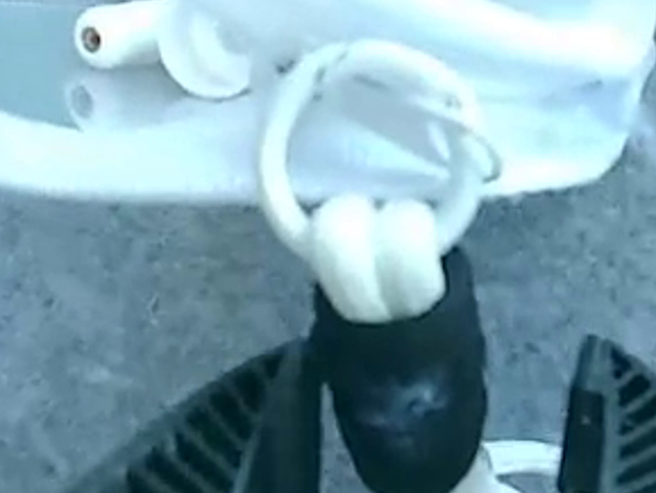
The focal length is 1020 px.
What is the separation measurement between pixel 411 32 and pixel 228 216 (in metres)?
0.173

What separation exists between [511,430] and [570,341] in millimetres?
25

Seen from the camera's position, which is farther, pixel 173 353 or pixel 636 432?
pixel 173 353

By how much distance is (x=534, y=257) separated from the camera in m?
0.247

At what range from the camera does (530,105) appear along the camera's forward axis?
0.386ft

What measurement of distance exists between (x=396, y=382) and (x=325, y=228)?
19 millimetres

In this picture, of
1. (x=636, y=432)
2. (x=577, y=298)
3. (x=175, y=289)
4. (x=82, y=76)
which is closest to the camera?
(x=636, y=432)

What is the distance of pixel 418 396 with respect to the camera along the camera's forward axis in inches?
4.53

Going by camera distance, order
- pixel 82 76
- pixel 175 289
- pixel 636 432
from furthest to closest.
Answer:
pixel 175 289 → pixel 82 76 → pixel 636 432

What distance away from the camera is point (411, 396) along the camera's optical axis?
11.5 cm

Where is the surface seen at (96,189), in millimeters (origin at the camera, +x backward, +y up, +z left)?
(-117, 6, 26)

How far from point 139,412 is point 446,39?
0.165 meters

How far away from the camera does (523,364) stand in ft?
0.762

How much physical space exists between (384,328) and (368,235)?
11mm

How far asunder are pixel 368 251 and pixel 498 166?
1.9 cm

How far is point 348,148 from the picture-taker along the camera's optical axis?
11.5 cm

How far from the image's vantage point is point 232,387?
0.119 m

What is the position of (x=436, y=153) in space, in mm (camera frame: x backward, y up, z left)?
(-114, 10, -12)

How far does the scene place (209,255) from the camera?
27.3 cm

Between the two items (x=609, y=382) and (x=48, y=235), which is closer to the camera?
(x=609, y=382)

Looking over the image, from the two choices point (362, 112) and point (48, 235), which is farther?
point (48, 235)

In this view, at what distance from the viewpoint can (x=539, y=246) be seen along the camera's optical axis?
24.9cm

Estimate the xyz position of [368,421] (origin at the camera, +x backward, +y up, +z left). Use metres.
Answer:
(-0.117, -0.020, -0.005)
